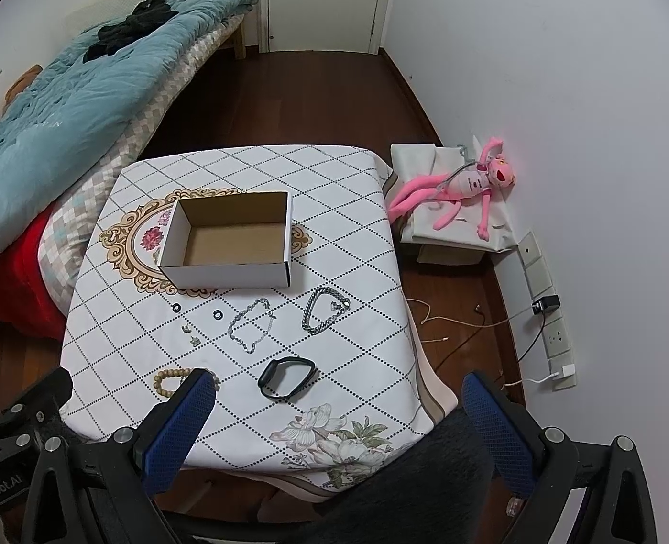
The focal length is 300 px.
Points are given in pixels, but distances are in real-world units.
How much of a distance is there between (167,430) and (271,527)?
0.386m

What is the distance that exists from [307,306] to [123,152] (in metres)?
0.628

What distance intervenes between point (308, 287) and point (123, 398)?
0.327 m

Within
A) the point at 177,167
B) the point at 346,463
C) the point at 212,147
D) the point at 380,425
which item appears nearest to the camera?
the point at 346,463

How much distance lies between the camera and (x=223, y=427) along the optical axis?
12.57 inches

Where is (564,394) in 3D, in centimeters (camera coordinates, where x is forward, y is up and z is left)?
(54.1, -30.8, -59.4)

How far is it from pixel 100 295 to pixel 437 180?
94.0 cm

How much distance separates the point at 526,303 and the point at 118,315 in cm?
97.5

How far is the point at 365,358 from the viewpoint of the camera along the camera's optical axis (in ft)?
1.245

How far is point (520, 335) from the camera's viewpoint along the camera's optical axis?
2.481ft

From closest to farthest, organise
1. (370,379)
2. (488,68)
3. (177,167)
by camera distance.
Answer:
(370,379)
(177,167)
(488,68)

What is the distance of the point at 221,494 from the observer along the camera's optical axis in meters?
0.584

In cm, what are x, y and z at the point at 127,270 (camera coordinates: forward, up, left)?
(40.9, 0.7, 35.0)

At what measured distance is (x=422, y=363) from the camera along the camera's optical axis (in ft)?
1.454

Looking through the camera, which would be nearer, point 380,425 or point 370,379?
point 380,425

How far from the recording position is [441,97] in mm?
1128

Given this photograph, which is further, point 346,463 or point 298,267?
point 298,267

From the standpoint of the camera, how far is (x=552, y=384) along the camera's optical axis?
592 millimetres

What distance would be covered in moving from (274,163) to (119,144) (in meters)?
0.451

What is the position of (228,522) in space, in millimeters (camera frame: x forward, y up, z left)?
(298, -369, 161)

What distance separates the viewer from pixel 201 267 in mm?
350

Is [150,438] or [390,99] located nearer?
[150,438]

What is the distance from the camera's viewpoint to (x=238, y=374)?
1.163 ft
